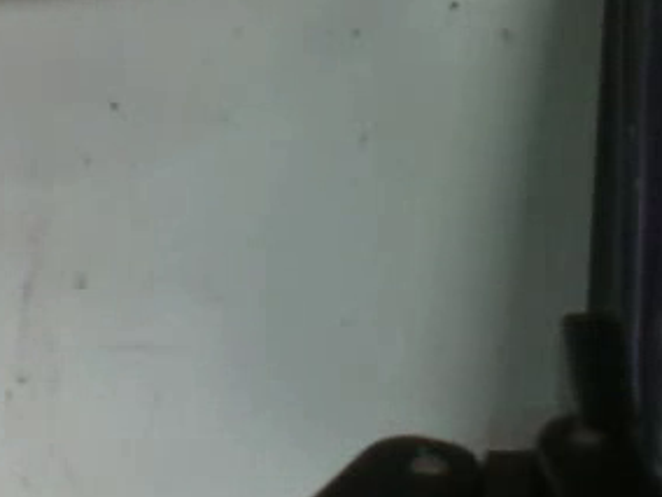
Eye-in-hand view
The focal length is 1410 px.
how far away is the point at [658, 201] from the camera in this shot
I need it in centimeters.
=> It's about 18cm away.
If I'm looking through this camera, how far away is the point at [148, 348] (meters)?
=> The point at [148, 348] sits about 0.26m away.
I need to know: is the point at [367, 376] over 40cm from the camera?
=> no
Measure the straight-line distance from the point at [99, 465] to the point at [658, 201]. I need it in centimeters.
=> The distance is about 12cm.
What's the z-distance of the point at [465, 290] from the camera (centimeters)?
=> 25cm, roughly.
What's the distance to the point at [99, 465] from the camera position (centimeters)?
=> The camera is 26cm from the point at [99, 465].
